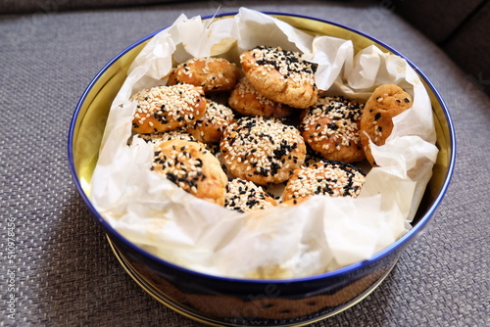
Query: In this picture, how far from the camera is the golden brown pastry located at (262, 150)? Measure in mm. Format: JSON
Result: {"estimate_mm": 415}
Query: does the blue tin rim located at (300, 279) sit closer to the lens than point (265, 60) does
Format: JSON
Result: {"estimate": true}
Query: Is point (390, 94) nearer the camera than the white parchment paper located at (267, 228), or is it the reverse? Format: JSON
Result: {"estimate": "white parchment paper located at (267, 228)"}
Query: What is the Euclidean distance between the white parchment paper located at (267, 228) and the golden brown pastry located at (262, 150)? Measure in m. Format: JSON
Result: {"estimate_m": 0.091}
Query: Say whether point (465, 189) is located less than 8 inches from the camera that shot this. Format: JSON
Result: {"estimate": false}
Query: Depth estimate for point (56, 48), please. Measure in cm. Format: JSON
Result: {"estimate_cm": 55.3}
